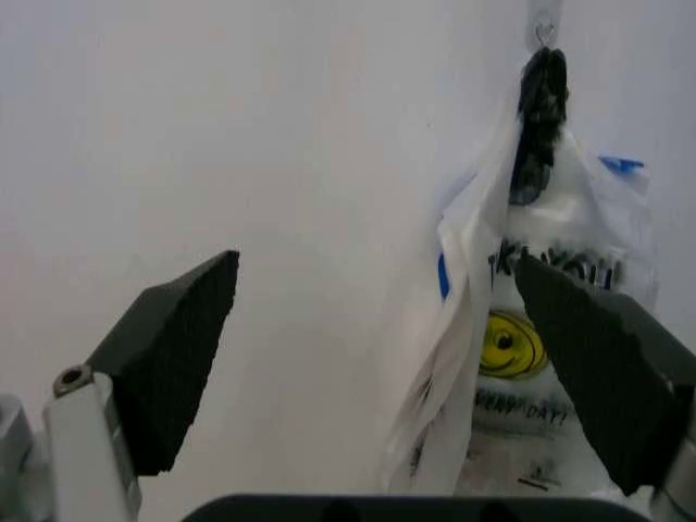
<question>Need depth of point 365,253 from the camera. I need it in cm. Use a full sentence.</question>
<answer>Point 365,253 has a depth from the camera of 42.1 cm.</answer>
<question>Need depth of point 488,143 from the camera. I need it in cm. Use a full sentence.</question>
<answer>Point 488,143 has a depth from the camera of 41.5 cm.</answer>
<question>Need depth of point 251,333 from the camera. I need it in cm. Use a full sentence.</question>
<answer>Point 251,333 has a depth from the camera of 42.2 cm.</answer>
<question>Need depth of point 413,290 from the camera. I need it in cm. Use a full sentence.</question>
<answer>Point 413,290 has a depth from the camera of 43.7 cm.</answer>
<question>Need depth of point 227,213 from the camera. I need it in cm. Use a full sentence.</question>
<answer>Point 227,213 has a depth from the camera of 39.2 cm.</answer>
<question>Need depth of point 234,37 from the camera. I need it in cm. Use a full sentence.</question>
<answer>Point 234,37 has a depth from the camera of 35.8 cm.</answer>
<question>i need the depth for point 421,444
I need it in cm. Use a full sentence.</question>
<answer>The camera sees point 421,444 at a depth of 44.0 cm.</answer>
